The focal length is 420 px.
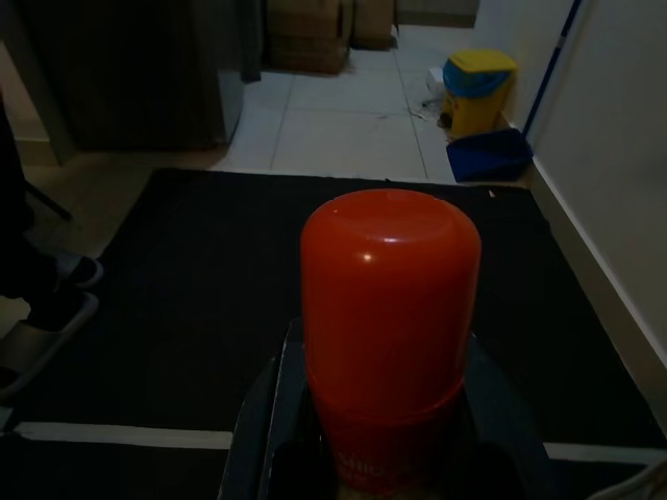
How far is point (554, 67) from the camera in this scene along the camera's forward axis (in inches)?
51.75

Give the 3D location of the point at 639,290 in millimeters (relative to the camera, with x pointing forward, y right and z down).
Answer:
(942, 678, 99)

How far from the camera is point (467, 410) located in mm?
67

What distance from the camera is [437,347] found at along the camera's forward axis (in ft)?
0.204

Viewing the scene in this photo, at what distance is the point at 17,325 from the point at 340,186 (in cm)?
92.5

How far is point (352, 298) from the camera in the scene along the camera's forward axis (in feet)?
0.198

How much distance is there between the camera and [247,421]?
68 mm

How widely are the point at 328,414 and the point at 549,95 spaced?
155.0 centimetres

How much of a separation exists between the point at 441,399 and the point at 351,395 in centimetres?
1.4

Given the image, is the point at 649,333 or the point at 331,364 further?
the point at 649,333

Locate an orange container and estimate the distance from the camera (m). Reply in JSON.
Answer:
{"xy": [388, 334], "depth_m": 0.060}

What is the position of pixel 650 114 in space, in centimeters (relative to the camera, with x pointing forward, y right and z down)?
(93.6, 69.8, -29.0)

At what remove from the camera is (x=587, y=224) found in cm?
113.4

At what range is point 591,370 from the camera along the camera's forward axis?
3.063ft

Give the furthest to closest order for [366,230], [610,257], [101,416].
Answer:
[610,257]
[101,416]
[366,230]

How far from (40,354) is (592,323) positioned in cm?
124.2

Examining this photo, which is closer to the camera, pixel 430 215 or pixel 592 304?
pixel 430 215

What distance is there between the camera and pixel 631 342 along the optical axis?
94.0 cm
